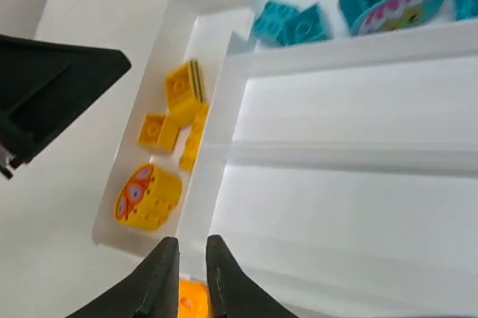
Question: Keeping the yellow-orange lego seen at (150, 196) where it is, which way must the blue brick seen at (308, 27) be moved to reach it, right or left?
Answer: Left

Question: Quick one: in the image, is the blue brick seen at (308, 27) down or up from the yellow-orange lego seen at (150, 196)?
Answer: Up

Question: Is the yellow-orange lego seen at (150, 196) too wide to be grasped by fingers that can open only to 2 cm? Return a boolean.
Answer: True

